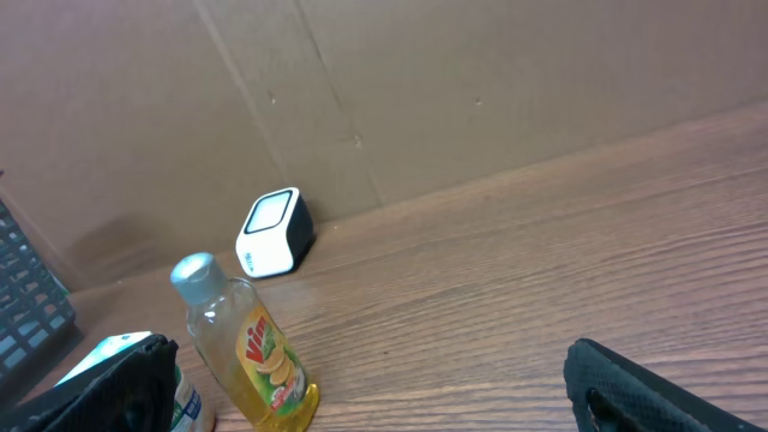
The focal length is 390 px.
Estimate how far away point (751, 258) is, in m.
0.301
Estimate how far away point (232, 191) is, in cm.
70.2
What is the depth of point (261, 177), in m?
0.679
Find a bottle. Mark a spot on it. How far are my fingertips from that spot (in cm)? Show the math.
Where the fingertips would meet: pixel (379, 357), depth: about 9.5 cm
Bottle: pixel (249, 355), depth: about 28.1 cm
Forward = object depth - fingertip depth = 28.1 - 9.5 = 18.6 cm
Right of the fingertips: about -9.5 cm
Down from the fingertips: about 6.8 cm
Distance = sqrt(forward^2 + right^2 + down^2) = sqrt(18.6^2 + (-9.5)^2 + 6.8^2) = 22.0 cm
